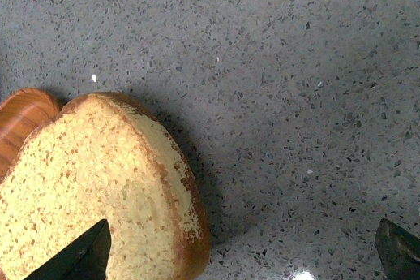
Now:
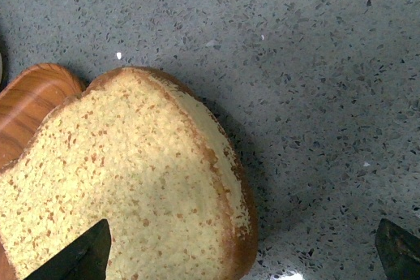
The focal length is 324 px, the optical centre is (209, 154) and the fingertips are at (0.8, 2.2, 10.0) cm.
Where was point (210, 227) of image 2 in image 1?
[163, 232]
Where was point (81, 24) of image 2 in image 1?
[61, 50]
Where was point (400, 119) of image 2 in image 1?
[337, 130]
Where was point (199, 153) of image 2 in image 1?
[152, 168]
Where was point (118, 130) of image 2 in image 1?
[87, 149]
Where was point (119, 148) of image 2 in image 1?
[88, 165]
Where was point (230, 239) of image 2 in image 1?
[179, 243]
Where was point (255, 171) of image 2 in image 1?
[214, 180]
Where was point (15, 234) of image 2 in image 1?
[4, 244]
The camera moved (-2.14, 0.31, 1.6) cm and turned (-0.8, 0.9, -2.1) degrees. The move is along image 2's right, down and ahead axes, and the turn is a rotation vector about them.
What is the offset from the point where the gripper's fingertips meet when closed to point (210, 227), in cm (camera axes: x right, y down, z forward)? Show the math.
Match in image 1: (163, 232)
Lens distortion: small
Without the rotation = (163, 232) rotated by (0.8, -0.9, 2.1) degrees = (155, 226)
Parallax in x = 155 - 210 = -55 px
Pixels from centre = 155 - 209 = -54 px
Depth = (focal length * move right - pixels from centre * move ahead) / parallax = (324 * (-2.14) - (-54) * 1.6) / (-55) = (-693.36 - (-86.4)) / (-55) = -606.96 / (-55) = 11.0 cm
Right of the camera = (x - centre x) * depth / focal length = (210 - 209) * 11.0 / 324 = 0.0 cm
Down from the camera = (y - centre y) * depth / focal length = (227 - 154) * 11.0 / 324 = 2.5 cm
Offset = (right, down, depth) - fingertips = (0.0, 2.5, 11.0) - (0.8, 2.2, 10.0) = (-0.8, 0.3, 1.0) cm
Between the fingers? maybe
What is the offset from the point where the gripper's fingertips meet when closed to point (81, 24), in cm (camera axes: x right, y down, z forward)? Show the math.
Match in image 1: (61, 50)
Lens distortion: small
Without the rotation = (61, 50) rotated by (0.8, -0.9, 2.1) degrees = (58, 39)
Parallax in x = 58 - 81 = -23 px
Pixels from centre = 58 - 209 = -151 px
Depth = (focal length * move right - pixels from centre * move ahead) / parallax = (324 * (-2.14) - (-151) * 1.6) / (-23) = (-693.36 - (-241.6)) / (-23) = -451.76 / (-23) = 19.6 cm
Right of the camera = (x - centre x) * depth / focal length = (81 - 209) * 19.6 / 324 = -7.7 cm
Down from the camera = (y - centre y) * depth / focal length = (24 - 154) * 19.6 / 324 = -7.9 cm
Offset = (right, down, depth) - fingertips = (-7.7, -7.9, 19.6) - (0.8, 2.2, 10.0) = (-8.5, -10.1, 9.6) cm
Between the fingers? no
